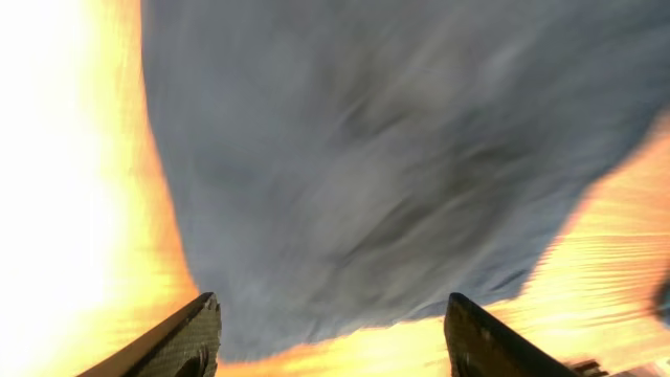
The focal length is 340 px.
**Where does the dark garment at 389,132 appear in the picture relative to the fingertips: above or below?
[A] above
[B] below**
[A]

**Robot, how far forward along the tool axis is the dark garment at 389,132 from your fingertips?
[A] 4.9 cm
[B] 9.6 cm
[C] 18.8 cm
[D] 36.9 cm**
[B]

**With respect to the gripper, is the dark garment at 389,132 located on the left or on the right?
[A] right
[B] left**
[A]

